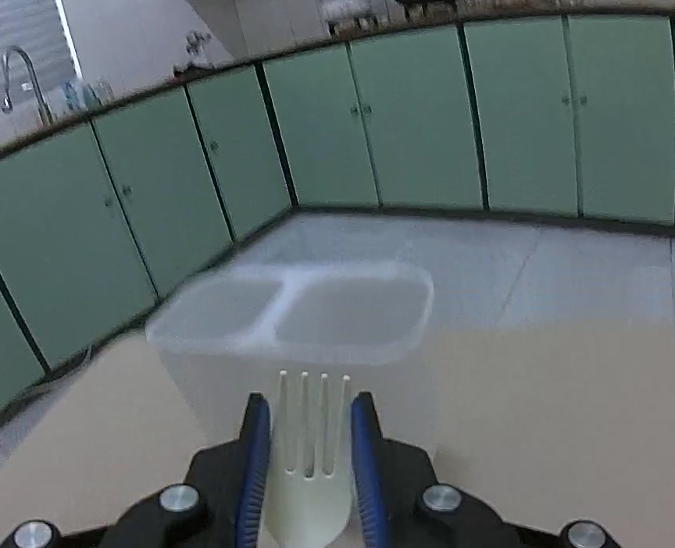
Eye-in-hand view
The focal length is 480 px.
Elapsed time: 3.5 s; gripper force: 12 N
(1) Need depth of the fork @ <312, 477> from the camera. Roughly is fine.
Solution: Approximately 12 cm.
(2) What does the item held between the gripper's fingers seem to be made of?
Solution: Plastic
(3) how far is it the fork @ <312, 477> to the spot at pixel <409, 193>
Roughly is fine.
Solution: Approximately 187 cm.
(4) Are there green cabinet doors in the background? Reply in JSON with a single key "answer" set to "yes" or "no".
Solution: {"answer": "yes"}
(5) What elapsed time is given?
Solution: The elapsed time given is 3.5 s.
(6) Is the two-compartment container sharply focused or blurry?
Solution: Blurry
